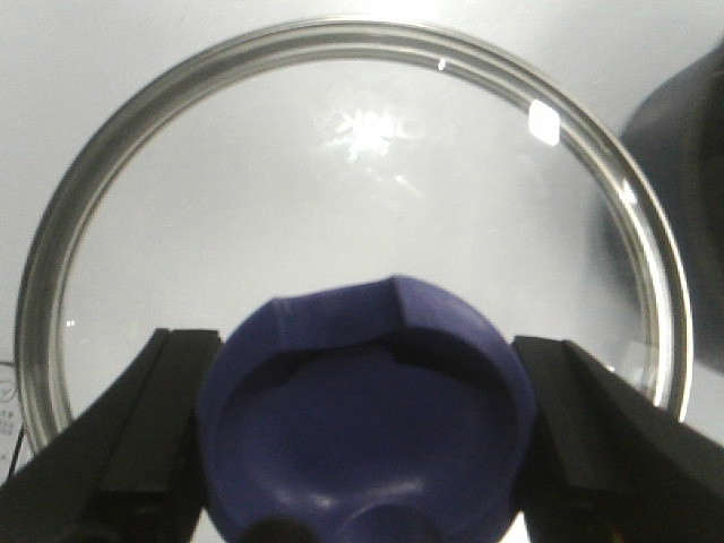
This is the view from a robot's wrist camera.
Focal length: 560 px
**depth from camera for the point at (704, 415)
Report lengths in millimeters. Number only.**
269

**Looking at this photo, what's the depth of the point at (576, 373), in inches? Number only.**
3.9

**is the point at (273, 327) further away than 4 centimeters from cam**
Yes

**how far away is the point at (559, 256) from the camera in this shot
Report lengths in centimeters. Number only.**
27.4

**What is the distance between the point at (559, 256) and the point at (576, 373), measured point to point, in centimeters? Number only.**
18.5

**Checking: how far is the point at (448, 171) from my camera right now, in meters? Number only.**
0.275

